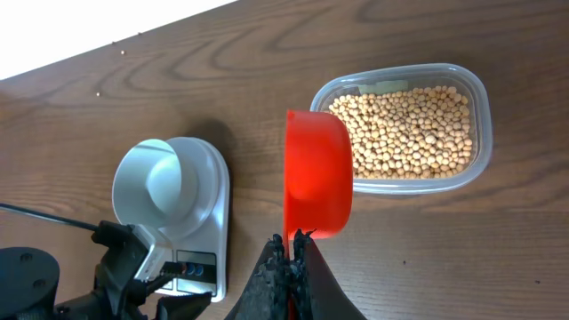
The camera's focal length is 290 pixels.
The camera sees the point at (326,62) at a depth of 390 millimeters.
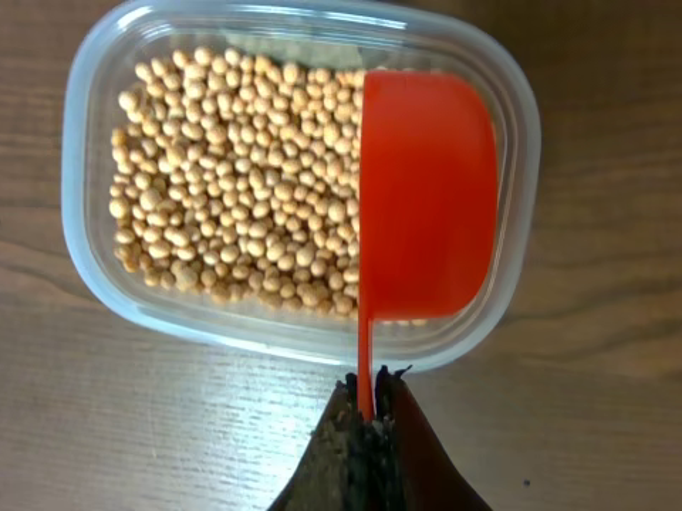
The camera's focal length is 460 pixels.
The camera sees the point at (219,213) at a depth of 181 millimeters.
